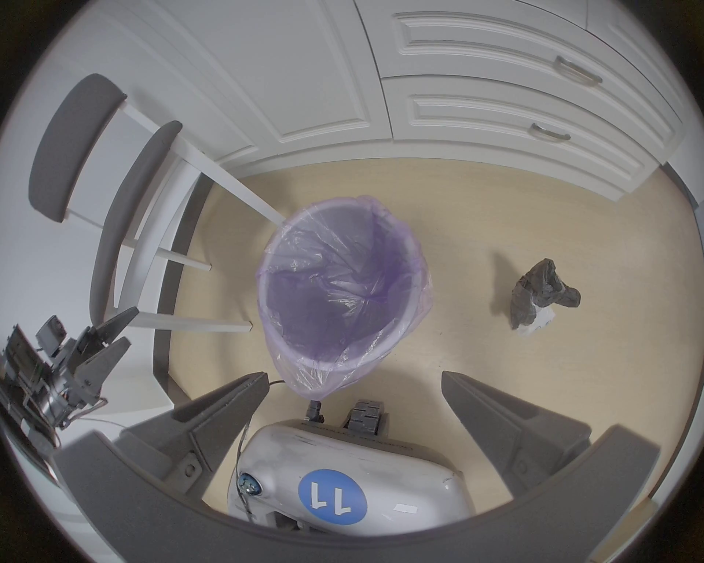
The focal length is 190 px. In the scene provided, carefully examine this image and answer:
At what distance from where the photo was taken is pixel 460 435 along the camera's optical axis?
330mm

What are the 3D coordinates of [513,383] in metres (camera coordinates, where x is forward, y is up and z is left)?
(0.318, -0.231, -0.370)

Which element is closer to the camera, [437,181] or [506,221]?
[506,221]

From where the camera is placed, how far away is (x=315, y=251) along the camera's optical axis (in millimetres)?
303

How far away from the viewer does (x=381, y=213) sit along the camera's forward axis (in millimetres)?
233

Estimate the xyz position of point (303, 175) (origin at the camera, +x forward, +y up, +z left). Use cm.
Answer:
(62.7, 38.7, 17.3)

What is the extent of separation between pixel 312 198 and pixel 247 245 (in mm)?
296

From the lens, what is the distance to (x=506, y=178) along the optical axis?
40.2 cm

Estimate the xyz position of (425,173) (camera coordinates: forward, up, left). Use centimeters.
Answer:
(48.3, 31.3, -21.3)

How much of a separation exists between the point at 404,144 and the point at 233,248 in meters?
0.70

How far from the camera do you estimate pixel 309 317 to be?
324 mm

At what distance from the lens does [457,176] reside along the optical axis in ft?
1.48

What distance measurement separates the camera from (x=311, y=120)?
420 millimetres

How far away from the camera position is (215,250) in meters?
0.71

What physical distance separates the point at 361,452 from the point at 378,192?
1.915 feet

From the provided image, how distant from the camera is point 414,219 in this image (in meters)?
0.47

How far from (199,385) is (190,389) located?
4.26 inches

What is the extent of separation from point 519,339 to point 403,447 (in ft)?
1.14

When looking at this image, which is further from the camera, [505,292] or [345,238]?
[505,292]

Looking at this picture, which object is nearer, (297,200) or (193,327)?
(193,327)

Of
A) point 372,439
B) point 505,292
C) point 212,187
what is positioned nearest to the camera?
point 372,439

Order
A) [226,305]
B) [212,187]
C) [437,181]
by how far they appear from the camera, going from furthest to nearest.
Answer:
1. [212,187]
2. [226,305]
3. [437,181]

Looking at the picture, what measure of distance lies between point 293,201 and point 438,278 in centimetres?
52.5
